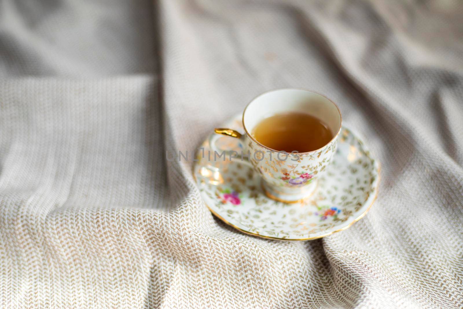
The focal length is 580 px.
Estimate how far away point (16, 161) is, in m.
0.487
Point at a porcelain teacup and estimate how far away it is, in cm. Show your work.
Position in the image: (284, 164)
Endpoints: (286, 202), (289, 89)
Apparent size = √((289 - 286)² + (202 - 89)²) = 113 px
Real size ≈ 8.5 cm
Distance = focal length · real size / apparent size = 580 · 8.5 / 113 = 43.6 cm
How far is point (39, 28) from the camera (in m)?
0.594
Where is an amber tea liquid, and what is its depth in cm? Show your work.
Position in the image: (293, 132)
Endpoints: (253, 130), (332, 134)
Apparent size = √((332 - 253)² + (134 - 130)²) = 79 px
Real size ≈ 6.2 cm
Distance = focal length · real size / apparent size = 580 · 6.2 / 79 = 45.5 cm
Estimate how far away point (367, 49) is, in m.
0.565
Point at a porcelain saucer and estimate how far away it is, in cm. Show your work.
Position in the image: (279, 216)
Endpoints: (199, 188), (375, 194)
Apparent size = √((375 - 199)² + (194 - 188)²) = 176 px
Real size ≈ 13.7 cm
Distance = focal length · real size / apparent size = 580 · 13.7 / 176 = 45.1 cm
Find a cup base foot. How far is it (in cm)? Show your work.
Position in the image: (289, 195)
Endpoints: (265, 194), (314, 192)
Apparent size = √((314 - 265)² + (194 - 192)²) = 49 px
Real size ≈ 3.8 cm
Distance = focal length · real size / apparent size = 580 · 3.8 / 49 = 45.0 cm
